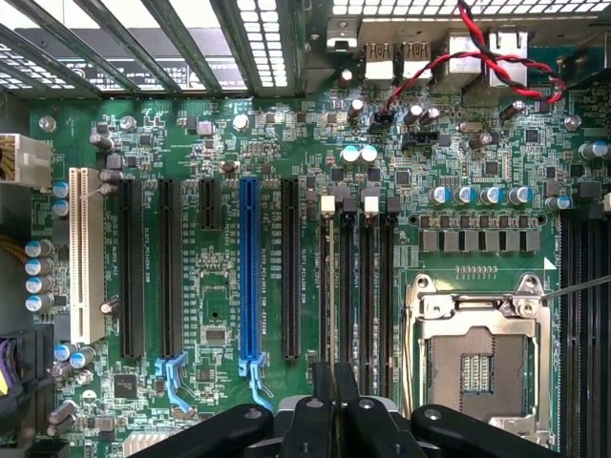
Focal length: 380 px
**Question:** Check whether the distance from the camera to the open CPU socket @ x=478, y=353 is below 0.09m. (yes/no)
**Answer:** no

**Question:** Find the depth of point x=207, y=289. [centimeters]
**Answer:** about 19.5cm

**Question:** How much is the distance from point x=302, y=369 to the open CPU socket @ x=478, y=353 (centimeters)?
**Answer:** about 9.2cm

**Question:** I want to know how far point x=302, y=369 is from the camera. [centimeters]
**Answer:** about 19.5cm

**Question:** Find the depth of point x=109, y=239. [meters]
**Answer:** about 0.194m

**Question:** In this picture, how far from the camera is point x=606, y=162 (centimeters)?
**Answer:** about 19.4cm

